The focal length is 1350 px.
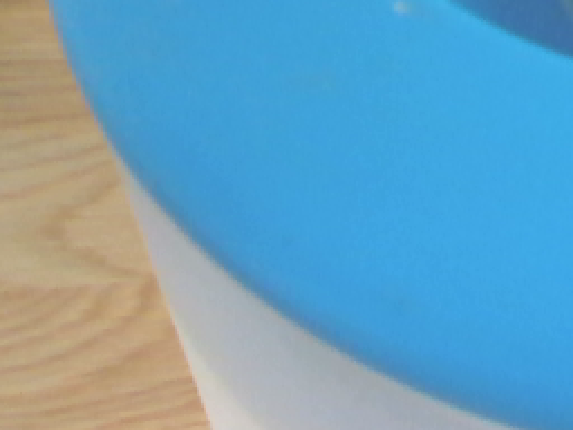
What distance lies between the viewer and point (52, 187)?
37.8cm

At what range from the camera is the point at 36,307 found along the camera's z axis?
361 millimetres

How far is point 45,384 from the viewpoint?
350 mm

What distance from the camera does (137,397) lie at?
347 mm

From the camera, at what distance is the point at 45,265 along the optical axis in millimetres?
367

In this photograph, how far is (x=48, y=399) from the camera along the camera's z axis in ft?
1.142

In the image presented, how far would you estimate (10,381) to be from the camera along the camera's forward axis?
35.1cm
